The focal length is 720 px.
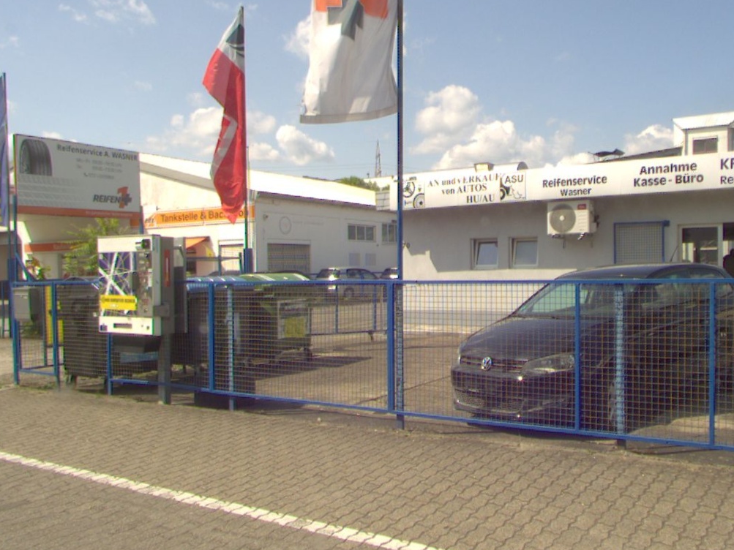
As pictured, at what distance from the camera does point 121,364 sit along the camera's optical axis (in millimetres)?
8804

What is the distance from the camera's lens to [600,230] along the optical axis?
14547 mm

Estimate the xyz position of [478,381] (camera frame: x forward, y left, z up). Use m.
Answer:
(5.90, -0.93, -0.85)

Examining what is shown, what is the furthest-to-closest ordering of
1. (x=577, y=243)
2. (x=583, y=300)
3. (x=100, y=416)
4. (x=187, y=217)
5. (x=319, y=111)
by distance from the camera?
(x=187, y=217)
(x=577, y=243)
(x=100, y=416)
(x=319, y=111)
(x=583, y=300)

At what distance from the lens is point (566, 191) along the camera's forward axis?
14230 millimetres

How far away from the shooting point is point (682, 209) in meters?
13.6

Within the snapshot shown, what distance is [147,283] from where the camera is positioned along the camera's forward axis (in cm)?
779

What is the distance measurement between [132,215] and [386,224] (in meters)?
27.6

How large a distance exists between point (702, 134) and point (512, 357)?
7506 centimetres

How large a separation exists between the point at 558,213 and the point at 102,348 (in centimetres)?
934

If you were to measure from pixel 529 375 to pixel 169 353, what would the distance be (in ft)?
14.7

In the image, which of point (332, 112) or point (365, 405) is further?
point (365, 405)

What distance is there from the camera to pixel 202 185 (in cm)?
3239

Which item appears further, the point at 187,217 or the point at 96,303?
the point at 187,217

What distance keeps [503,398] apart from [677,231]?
359 inches

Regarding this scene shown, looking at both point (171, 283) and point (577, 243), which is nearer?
point (171, 283)

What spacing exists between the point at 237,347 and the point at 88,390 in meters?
3.22

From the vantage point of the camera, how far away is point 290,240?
32272 mm

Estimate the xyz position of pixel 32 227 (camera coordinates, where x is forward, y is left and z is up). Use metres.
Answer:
(40.38, 17.91, 2.48)

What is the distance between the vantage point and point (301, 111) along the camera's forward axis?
19.9 ft

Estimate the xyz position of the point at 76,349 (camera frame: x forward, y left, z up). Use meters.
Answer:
(9.19, 3.57, -0.89)

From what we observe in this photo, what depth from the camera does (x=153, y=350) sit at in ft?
26.1

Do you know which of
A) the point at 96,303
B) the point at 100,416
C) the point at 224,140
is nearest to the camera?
the point at 100,416
